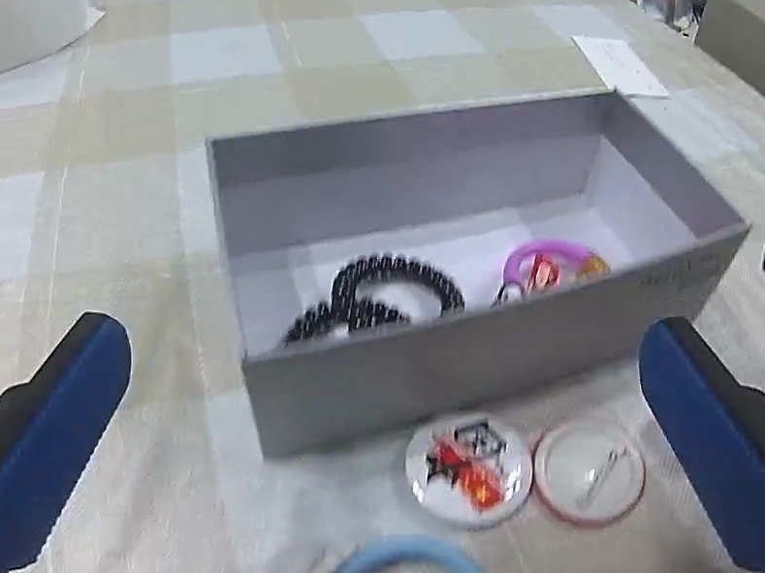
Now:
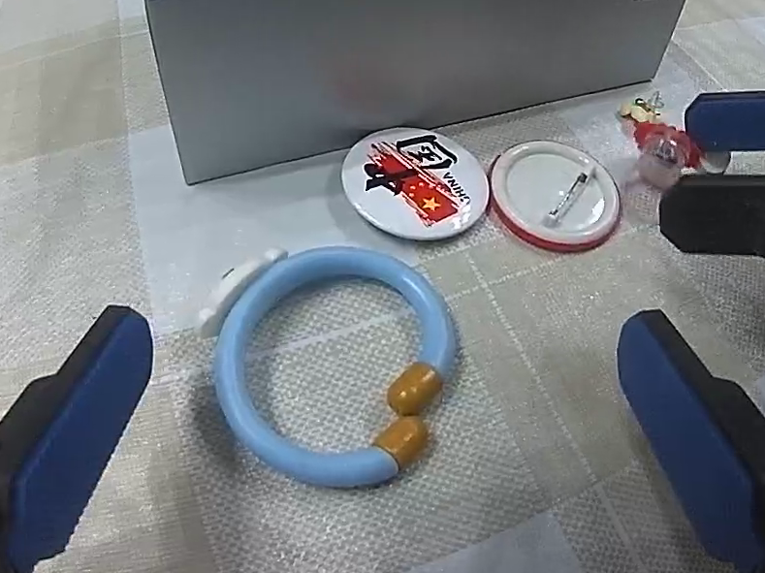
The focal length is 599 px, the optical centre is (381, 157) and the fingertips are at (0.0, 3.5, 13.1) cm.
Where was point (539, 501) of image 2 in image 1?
out of view
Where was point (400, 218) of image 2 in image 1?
[456, 508]
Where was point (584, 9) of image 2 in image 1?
[631, 302]
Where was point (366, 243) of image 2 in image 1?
[425, 529]
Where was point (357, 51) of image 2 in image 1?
[424, 364]
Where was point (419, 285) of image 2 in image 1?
[469, 566]
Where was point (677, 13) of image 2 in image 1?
[718, 278]
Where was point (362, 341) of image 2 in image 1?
out of view
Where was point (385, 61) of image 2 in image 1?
[448, 367]
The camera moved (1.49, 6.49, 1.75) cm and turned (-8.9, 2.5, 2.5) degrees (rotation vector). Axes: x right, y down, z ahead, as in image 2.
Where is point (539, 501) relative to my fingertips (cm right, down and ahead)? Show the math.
In image 1: out of view, so can't triangulate
Depth: about 11.3 cm
Right of the camera: about 3.5 cm
Down from the camera: about 7.6 cm
From the fingertips = (right, down, depth) - fingertips = (3.5, 7.6, 11.3) - (0.0, 3.5, 13.1) = (3.5, 4.1, -1.8) cm
Would closing now pinch that exact spot? no
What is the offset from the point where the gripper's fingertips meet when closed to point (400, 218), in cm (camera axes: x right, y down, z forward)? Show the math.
In image 1: (456, 508)
Lens distortion: too large to triangulate
Depth: about 15.9 cm
Right of the camera = (x - centre x) * depth / focal length = (400 - 381) * 15.9 / 599 = 0.5 cm
Down from the camera = (y - centre y) * depth / focal length = (218 - 157) * 15.9 / 599 = 1.6 cm
From the fingertips = (right, down, depth) - fingertips = (0.5, 1.6, 15.9) - (0.0, 3.5, 13.1) = (0.5, -1.9, 2.8) cm
Would closing now pinch that exact spot? no
